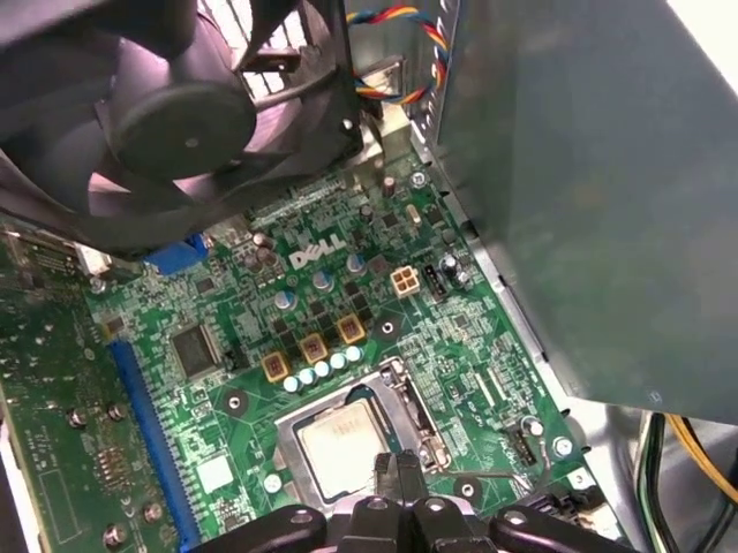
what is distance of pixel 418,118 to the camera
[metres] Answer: roughly 0.221 metres
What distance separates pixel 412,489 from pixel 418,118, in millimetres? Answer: roughly 168 millimetres
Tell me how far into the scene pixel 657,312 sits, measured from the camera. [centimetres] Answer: roughly 11.1 centimetres
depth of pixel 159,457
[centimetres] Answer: roughly 19.0 centimetres
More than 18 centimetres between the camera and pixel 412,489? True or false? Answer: false
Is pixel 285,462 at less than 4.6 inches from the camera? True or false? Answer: false
